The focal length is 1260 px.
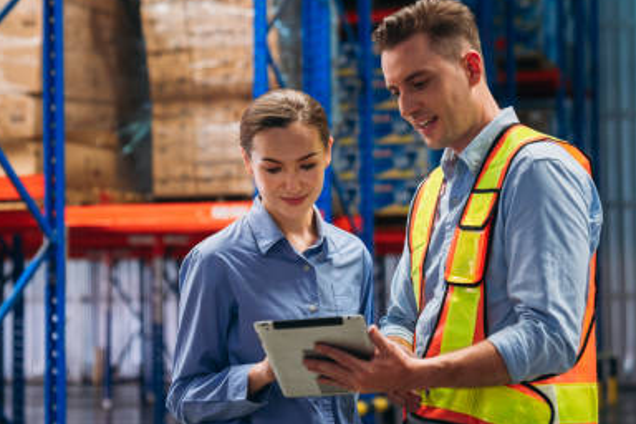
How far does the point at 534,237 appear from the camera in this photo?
7.81ft

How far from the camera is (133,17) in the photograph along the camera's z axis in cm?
1001

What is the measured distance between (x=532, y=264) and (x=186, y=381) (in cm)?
86

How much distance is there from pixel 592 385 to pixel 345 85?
29.3ft

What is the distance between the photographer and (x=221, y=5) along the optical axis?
9.20 metres

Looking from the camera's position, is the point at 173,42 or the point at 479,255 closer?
the point at 479,255

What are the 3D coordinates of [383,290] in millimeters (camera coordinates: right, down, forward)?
(1037, 1250, 20061)

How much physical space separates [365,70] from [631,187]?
1312 cm

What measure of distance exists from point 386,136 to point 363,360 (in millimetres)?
9215

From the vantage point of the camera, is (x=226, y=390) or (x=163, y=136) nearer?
(x=226, y=390)

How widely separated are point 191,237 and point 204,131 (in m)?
3.49

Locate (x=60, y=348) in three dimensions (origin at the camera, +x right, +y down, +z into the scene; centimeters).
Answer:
(-133, 70, 643)

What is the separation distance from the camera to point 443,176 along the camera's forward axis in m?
2.79

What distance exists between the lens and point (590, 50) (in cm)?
1997

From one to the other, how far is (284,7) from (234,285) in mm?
6795

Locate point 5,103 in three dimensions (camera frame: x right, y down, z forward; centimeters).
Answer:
(-223, -77, 889)

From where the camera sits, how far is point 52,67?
6428 millimetres

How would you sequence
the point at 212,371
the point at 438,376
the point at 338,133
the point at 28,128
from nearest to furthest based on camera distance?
1. the point at 438,376
2. the point at 212,371
3. the point at 28,128
4. the point at 338,133

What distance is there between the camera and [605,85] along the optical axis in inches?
876

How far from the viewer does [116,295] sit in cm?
2505

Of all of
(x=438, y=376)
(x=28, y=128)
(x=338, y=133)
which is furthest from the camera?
(x=338, y=133)

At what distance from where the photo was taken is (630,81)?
22117 mm

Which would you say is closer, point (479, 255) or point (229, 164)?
point (479, 255)
